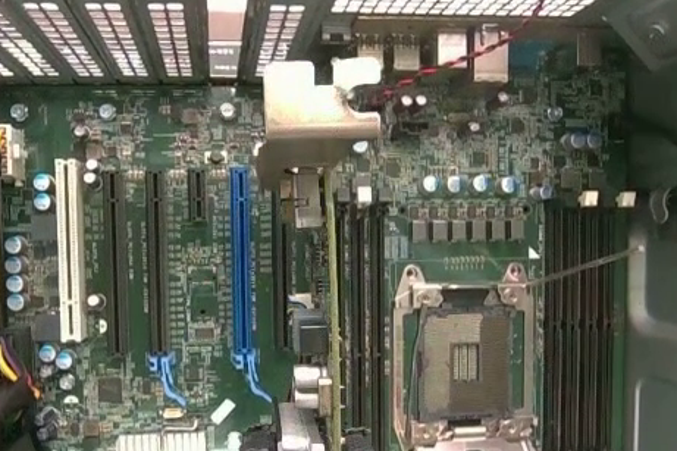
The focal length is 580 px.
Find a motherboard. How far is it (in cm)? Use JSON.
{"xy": [169, 285], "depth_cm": 28.8}
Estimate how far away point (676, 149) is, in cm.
27.6
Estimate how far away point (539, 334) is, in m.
0.306
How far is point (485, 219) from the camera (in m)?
0.298
